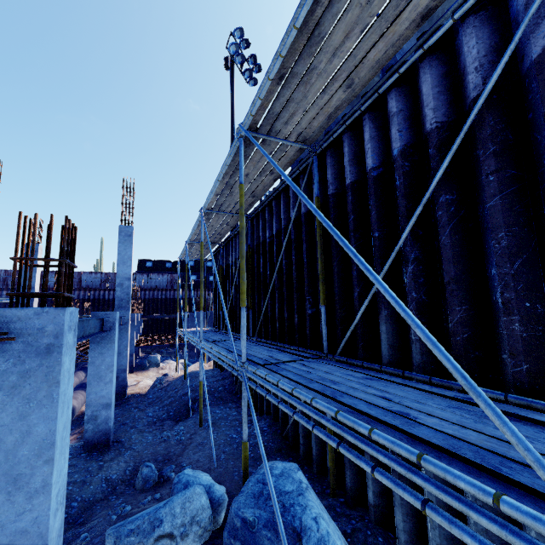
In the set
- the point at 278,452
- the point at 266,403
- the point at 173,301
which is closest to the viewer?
the point at 278,452

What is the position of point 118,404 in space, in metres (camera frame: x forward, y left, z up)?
(11.30, 6.37, -5.45)

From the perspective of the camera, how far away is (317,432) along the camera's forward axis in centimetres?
227

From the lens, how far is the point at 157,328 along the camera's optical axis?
35000mm

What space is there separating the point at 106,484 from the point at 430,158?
8.13m

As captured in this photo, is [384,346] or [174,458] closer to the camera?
[384,346]

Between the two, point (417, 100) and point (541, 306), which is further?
point (417, 100)

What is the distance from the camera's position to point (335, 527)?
324 cm

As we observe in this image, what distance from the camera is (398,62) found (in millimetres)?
3488

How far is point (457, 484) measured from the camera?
123 centimetres

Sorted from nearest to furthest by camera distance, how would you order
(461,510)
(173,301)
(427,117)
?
(461,510) → (427,117) → (173,301)

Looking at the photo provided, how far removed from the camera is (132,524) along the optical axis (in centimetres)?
325

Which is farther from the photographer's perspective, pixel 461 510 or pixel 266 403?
pixel 266 403

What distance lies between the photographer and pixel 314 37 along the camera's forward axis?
125 inches

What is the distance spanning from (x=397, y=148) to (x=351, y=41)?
1.37 m

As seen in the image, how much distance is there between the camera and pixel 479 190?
9.05 ft

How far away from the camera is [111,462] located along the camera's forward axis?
631 centimetres

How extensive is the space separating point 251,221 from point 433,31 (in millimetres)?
6619

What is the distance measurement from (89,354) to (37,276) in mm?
11665

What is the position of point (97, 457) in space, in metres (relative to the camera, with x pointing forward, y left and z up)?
(6.59, 4.23, -4.48)

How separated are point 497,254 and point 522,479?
1.93 meters

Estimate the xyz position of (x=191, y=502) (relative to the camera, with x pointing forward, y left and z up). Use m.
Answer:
(3.54, 1.06, -2.99)

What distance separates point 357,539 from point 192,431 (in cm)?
496
